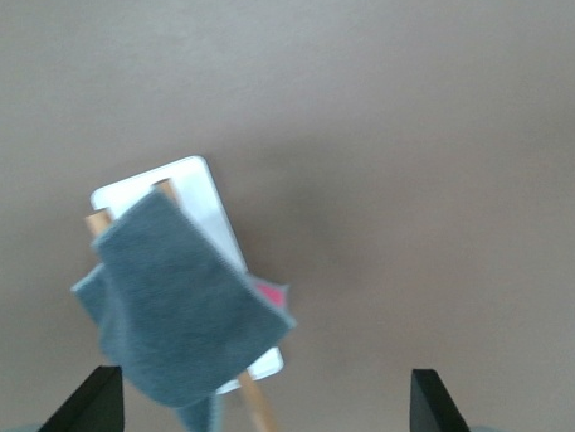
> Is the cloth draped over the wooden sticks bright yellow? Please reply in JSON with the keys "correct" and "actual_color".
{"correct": false, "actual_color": "blue-grey"}
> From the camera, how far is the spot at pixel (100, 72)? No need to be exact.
roughly 43 cm
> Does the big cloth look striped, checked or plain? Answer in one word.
Plain
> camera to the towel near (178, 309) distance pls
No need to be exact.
roughly 35 cm
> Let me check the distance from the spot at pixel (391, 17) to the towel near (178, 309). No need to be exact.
roughly 33 cm
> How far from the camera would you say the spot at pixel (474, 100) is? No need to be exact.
roughly 48 cm
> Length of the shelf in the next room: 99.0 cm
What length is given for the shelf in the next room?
The shelf in the next room is given as 99.0 cm long.
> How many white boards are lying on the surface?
There is one white board.
